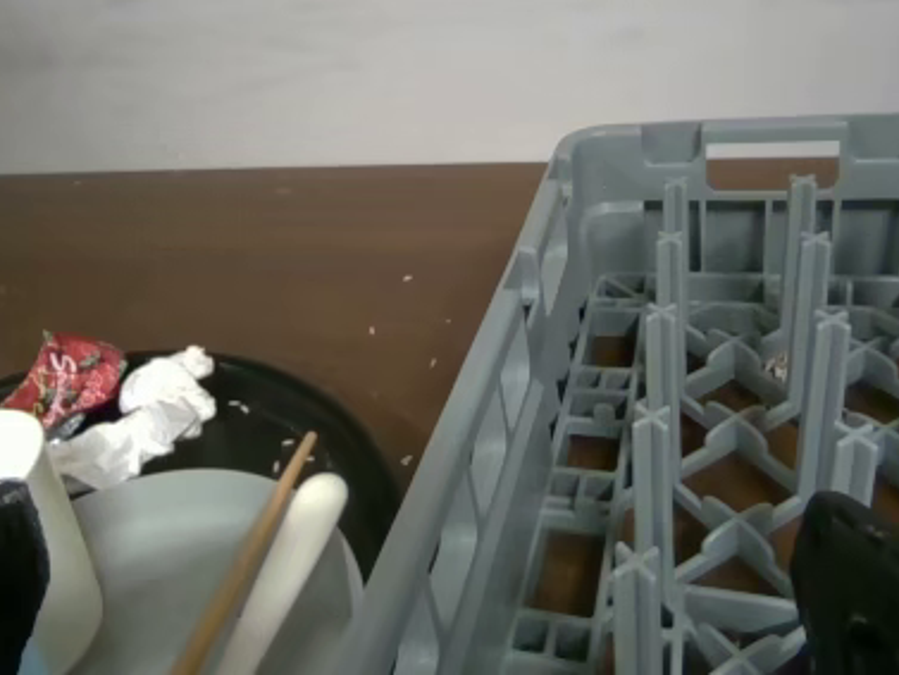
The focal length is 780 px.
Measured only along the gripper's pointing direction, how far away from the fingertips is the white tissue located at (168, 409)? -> roughly 24cm
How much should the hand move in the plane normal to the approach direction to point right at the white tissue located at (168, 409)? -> left: 12cm, down: 16cm
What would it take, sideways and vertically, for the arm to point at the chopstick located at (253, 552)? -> left: 6cm, down: 15cm
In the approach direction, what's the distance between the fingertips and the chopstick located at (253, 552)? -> roughly 14cm
